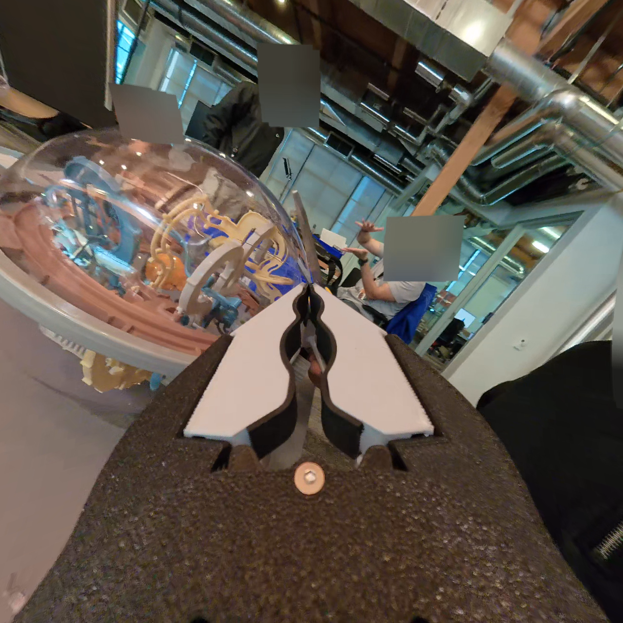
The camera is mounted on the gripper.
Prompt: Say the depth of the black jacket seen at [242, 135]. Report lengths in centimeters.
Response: I'd say 123.9 centimeters.

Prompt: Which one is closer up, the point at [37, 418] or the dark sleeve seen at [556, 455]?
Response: The point at [37, 418], by the look of it.

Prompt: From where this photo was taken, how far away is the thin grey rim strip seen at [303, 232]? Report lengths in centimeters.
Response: That's 16.1 centimeters.

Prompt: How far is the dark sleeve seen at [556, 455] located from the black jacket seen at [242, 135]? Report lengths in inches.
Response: Estimated: 58.9 inches.

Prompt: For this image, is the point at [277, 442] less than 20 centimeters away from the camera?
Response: yep

